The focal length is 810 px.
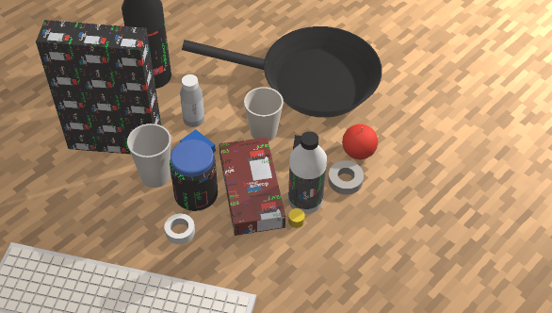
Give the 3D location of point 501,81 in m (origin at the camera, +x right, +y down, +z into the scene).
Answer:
(0.473, -0.157, 1.673)

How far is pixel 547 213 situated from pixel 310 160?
0.467 meters

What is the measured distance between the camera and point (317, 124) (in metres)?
1.594

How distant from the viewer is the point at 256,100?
5.082 feet

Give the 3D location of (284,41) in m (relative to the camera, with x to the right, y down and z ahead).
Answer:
(0.017, -0.239, 1.684)

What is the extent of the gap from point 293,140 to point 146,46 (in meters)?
0.359

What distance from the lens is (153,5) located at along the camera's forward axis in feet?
4.913

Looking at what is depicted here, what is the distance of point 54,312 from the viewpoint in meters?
1.323

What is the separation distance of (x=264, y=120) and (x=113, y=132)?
0.277 m

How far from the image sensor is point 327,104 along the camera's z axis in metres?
1.622

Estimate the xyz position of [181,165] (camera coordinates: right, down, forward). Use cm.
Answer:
(-16.1, 1.5, 138.1)

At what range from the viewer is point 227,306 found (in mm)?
1330

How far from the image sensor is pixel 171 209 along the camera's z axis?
57.76 inches

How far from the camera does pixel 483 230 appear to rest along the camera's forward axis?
56.91 inches

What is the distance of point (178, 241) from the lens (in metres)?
1.416

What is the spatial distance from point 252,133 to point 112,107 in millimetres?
273

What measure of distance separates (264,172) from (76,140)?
0.359 meters
